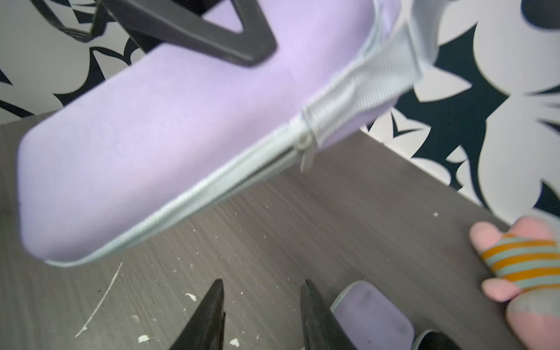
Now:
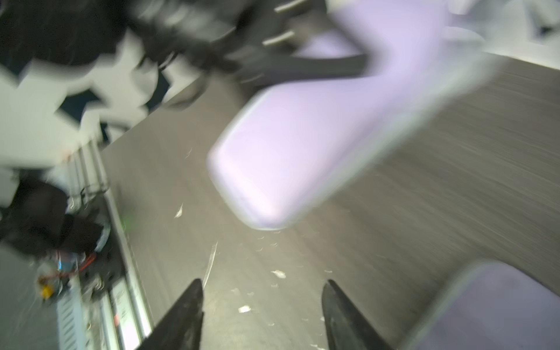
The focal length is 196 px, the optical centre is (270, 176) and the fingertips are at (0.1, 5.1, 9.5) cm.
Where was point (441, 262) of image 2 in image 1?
[330, 284]
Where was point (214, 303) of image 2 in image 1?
[102, 334]
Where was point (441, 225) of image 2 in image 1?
[334, 254]
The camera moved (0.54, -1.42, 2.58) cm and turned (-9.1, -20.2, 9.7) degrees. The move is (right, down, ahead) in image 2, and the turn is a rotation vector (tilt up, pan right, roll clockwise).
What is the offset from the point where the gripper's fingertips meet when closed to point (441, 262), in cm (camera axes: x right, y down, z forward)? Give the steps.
In image 1: (330, 284)
Lens distortion: small, but non-square pixels can throw off triangulation
Depth by eye ≈ 22.3 cm
Right of the camera ≈ 19.6 cm
Down from the camera ≈ 9.2 cm
From the fingertips = (right, down, depth) - fingertips = (19.6, 9.2, 22.3) - (0.1, 5.1, 9.5) = (19.5, 4.1, 12.8) cm
If I closed now, would that point be between the fingertips? no
